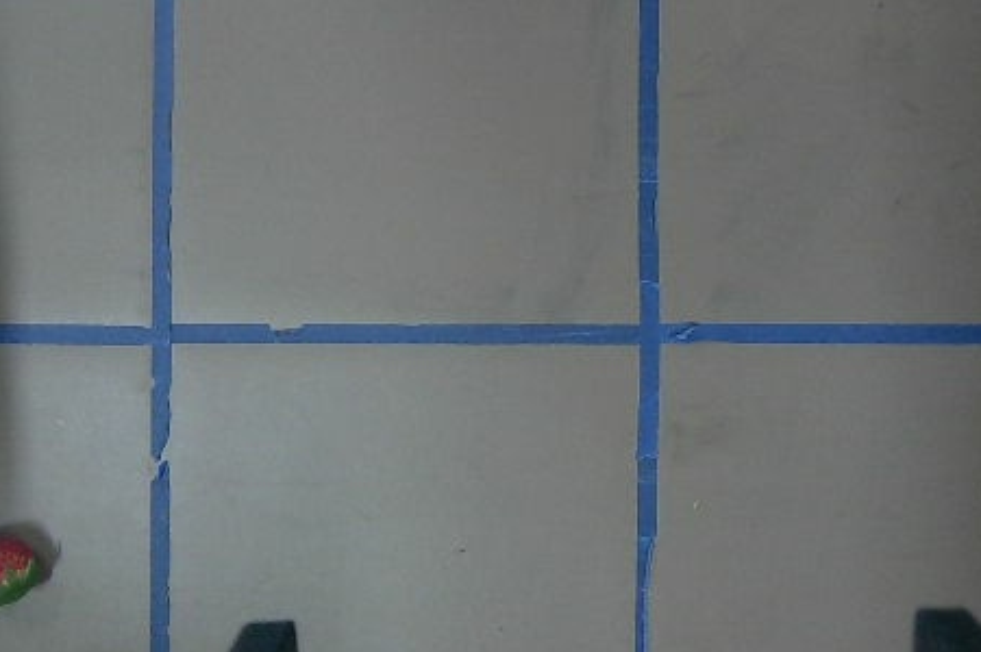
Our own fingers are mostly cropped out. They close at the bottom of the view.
Input: How big is the sideways gap from the hand to the red strawberry located at (1,561), and which way? Tell me briefly.
Output: Should be 268 millimeters to the left.
Input: Going 480 millimeters along the direction the fingers point: short of the red strawberry located at (1,561) still?
Output: Nope
